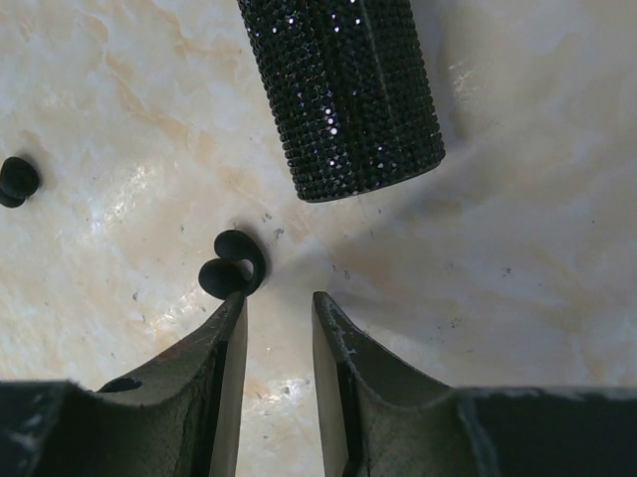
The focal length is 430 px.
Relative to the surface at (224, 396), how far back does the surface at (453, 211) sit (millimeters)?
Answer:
39 millimeters
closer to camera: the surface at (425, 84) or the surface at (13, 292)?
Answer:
the surface at (425, 84)
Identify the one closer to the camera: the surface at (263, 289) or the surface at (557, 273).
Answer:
the surface at (557, 273)
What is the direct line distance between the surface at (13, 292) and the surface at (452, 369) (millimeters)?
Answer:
246 millimeters
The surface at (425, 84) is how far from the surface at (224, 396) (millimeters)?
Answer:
82 millimeters
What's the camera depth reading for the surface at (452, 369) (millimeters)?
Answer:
142 millimeters
